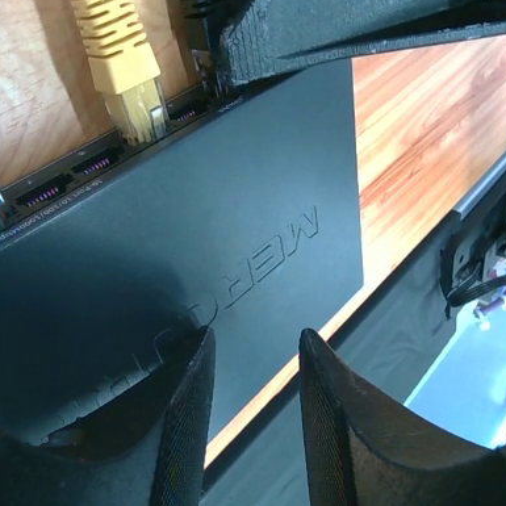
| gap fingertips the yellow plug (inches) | 3.2 |
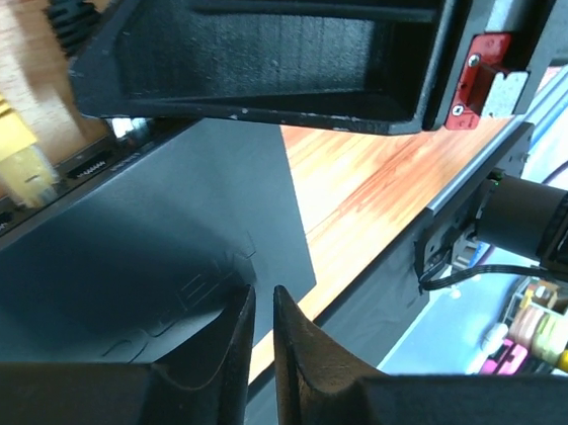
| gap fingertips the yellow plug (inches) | 3.7 |
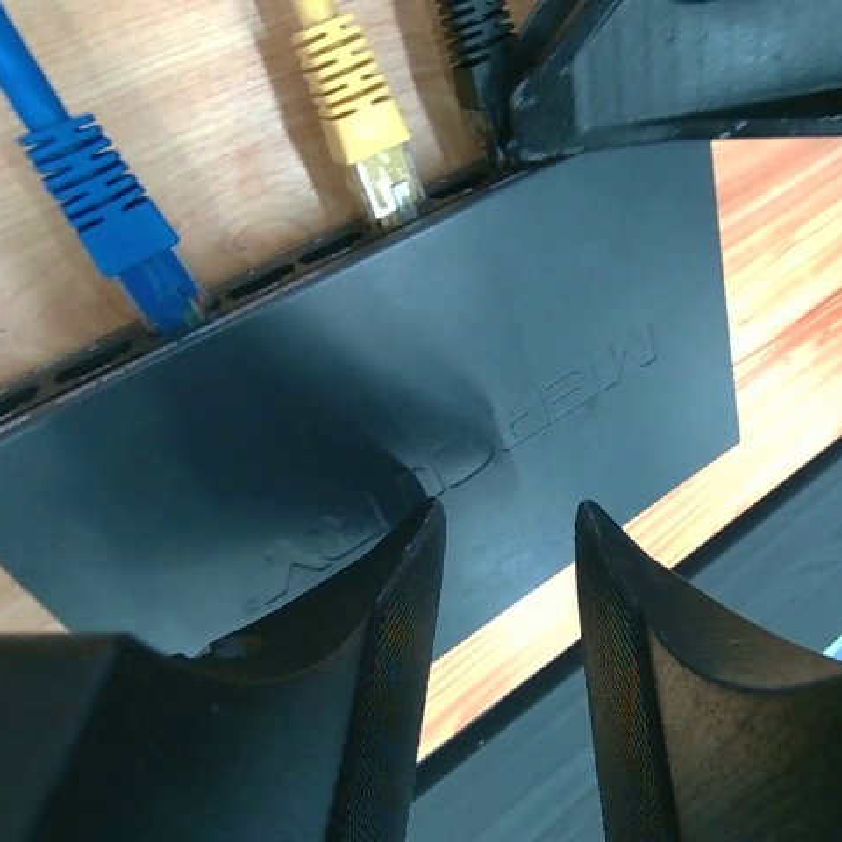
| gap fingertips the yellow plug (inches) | 3.3 |
